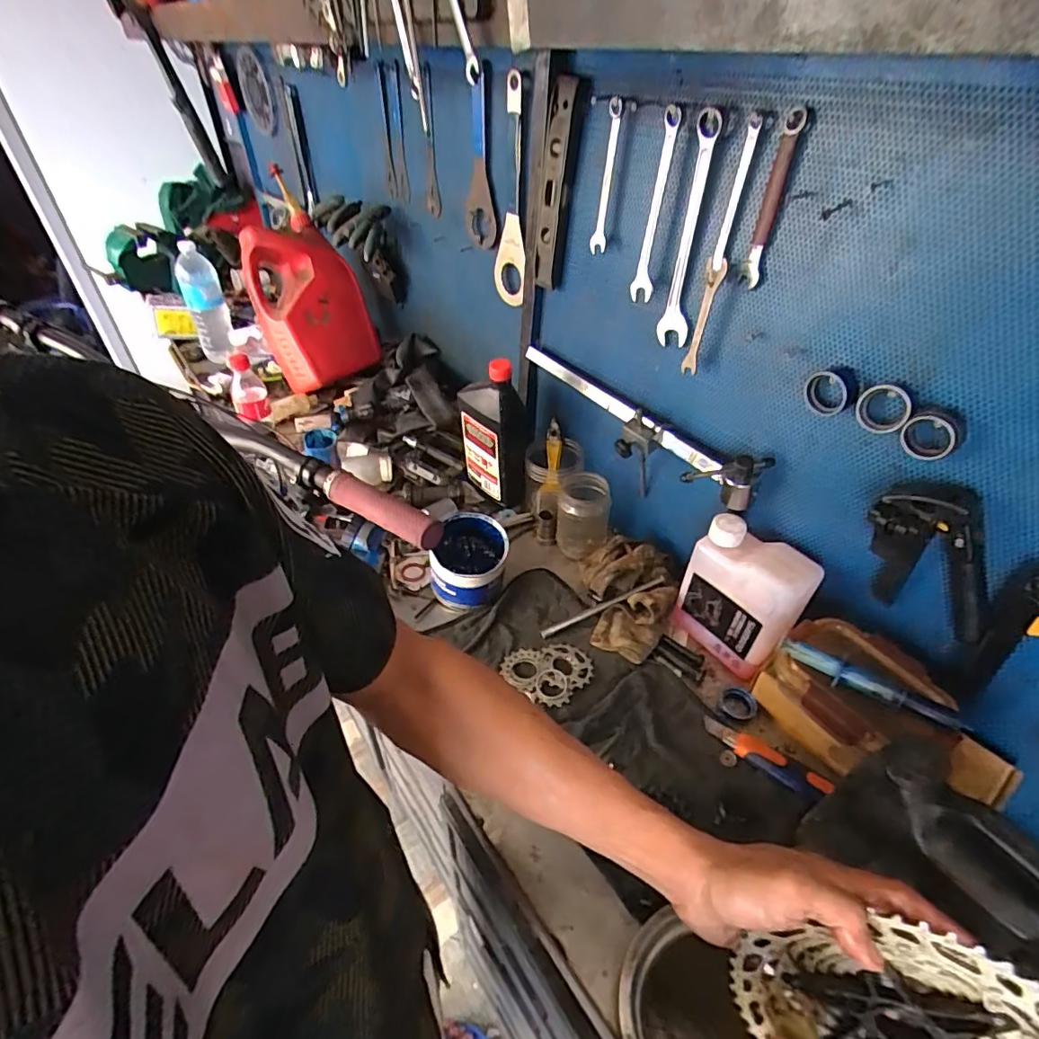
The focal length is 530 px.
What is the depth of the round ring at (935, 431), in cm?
43.4
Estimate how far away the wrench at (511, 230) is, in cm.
71.9
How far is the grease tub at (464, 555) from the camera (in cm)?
71.2
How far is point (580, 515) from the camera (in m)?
0.73
